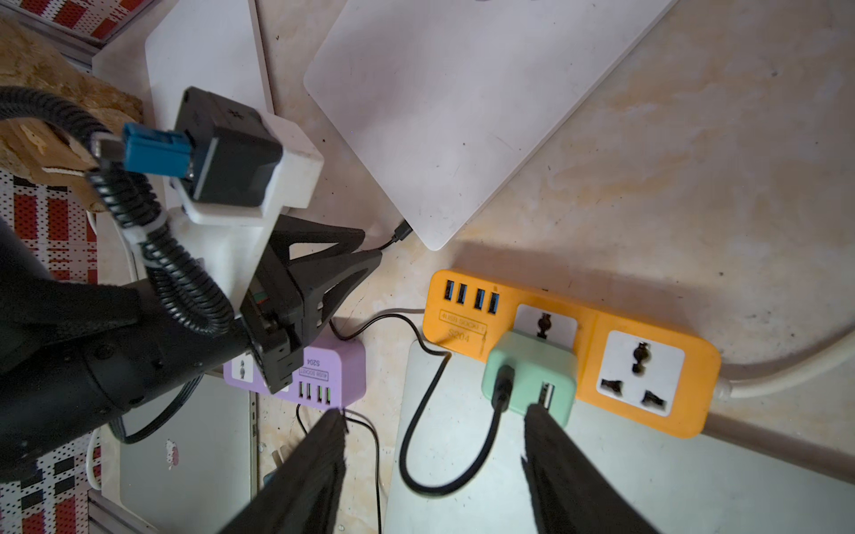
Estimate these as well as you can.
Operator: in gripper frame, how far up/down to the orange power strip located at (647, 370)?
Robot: 0.029 m down
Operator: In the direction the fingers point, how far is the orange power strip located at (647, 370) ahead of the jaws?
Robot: 0.055 m
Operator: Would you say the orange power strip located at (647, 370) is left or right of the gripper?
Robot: right
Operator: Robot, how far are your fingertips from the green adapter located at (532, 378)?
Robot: 0.063 m
